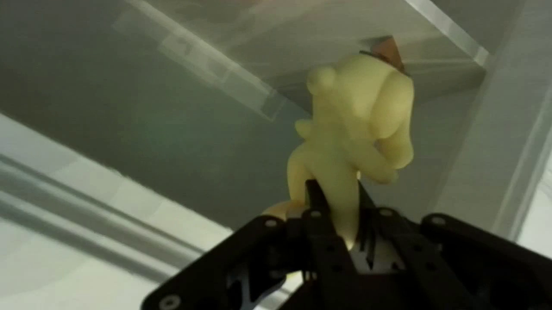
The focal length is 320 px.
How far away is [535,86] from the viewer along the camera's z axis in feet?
0.86

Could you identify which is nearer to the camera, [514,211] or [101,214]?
[101,214]

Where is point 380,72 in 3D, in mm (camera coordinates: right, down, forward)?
(43, -36, 133)

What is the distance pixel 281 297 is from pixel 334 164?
137 mm

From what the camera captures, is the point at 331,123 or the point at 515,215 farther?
the point at 515,215

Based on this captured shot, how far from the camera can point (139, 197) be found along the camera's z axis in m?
0.21

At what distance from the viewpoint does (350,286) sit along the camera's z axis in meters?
0.08

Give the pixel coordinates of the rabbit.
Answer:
[340,142]

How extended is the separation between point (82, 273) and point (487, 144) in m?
0.31

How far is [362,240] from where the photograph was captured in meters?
0.14

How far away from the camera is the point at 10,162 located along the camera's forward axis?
0.603 ft

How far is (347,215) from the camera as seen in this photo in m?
0.14

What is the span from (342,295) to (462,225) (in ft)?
0.22

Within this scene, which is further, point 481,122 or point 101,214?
point 481,122

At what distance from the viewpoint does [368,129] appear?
13.7 centimetres

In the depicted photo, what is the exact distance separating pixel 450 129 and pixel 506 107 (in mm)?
61

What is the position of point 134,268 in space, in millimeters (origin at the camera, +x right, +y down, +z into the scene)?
(-87, 68, 192)

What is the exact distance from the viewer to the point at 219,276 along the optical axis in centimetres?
9.2
